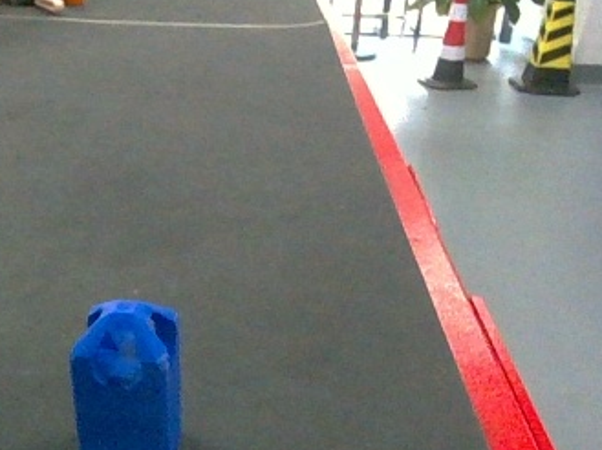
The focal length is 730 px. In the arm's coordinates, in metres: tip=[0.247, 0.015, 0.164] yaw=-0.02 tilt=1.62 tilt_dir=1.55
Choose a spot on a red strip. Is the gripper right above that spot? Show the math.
Red strip: pixel (454, 333)
Where the gripper would land: below the image
Gap right in the image ≈ 0.144 m
Gap up in the image ≈ 0.344 m
Image right, in the arm's axes = (cos(yaw), sin(yaw)) = (cos(-0.02), sin(-0.02)) = (1.000, -0.020)
Image up, in the arm's axes = (-sin(yaw), cos(yaw)) = (0.020, 1.000)
Move = gap right × image right + gap up × image up = 0.144 × (1.000, -0.020) + 0.344 × (0.020, 1.000) = (0.151, 0.341) m
Target = tip + move = (0.247, 0.015) + (0.151, 0.341) = (0.398, 0.356) m
Length of the move = √(0.151² + 0.341²) = 0.373 m
Lined up (within 0.02 m)? 0.373 ≥ 0.02, so no
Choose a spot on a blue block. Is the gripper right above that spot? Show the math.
Blue block: pixel (127, 397)
Where the gripper would land: below the image
Gap right in the image ≈ -0.056 m
Gap up in the image ≈ 0.189 m
Image right, in the arm's axes = (cos(yaw), sin(yaw)) = (cos(-0.02), sin(-0.02)) = (1.000, -0.020)
Image up, in the arm's axes = (-sin(yaw), cos(yaw)) = (0.020, 1.000)
Move = gap right × image right + gap up × image up = -0.056 × (1.000, -0.020) + 0.189 × (0.020, 1.000) = (-0.052, 0.190) m
Target = tip + move = (0.247, 0.015) + (-0.052, 0.190) = (0.195, 0.205) m
Length of the move = √((-0.052)² + 0.190²) = 0.197 m
Lined up (within 0.02 m)? 0.197 ≥ 0.02, so no
